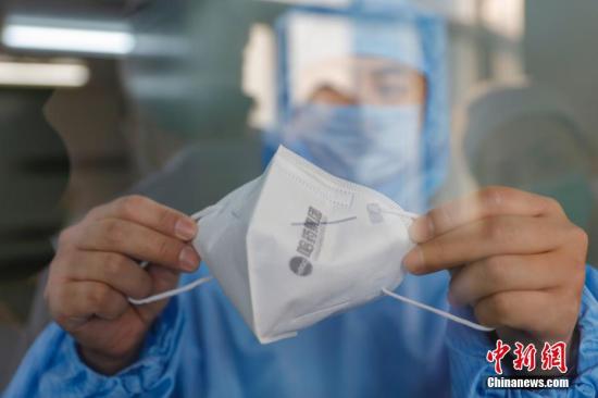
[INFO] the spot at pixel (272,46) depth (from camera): 107 cm
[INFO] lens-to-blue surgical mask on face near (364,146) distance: 107 cm
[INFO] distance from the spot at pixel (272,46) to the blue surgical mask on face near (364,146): 15 cm
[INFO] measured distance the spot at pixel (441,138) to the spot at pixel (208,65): 28 cm
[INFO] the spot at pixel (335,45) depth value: 108 cm
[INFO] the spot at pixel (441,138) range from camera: 108 cm
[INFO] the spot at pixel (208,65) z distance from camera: 107 cm
